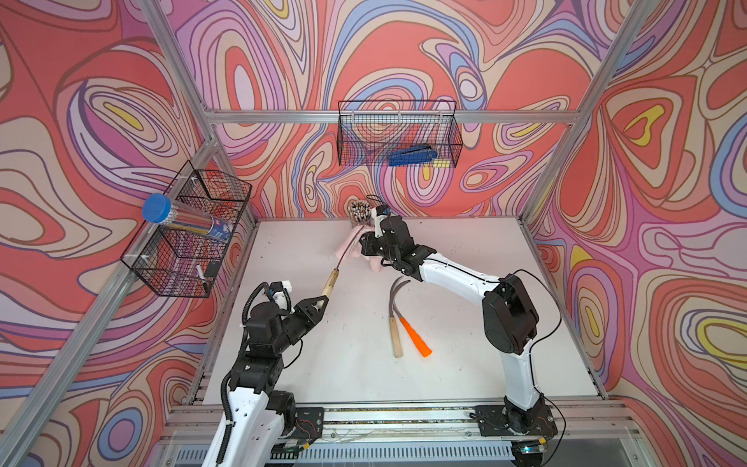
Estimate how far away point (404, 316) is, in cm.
93.6
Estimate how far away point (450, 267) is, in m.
0.622
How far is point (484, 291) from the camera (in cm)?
54.4
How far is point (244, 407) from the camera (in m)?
0.496
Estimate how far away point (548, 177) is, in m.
1.082
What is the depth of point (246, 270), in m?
1.063
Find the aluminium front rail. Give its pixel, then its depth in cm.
(618, 418), 76.8 cm
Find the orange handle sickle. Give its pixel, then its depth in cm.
(418, 339), 88.6 cm
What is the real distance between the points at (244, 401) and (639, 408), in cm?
94.4
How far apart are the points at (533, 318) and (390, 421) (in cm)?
47.4
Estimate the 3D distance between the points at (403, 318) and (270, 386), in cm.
48.6
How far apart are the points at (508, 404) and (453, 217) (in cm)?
77.4
